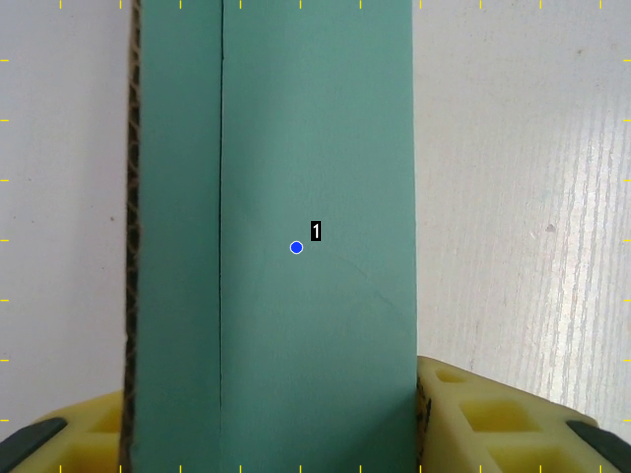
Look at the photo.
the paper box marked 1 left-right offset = left 0.005 m
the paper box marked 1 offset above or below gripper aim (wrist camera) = up 0.035 m
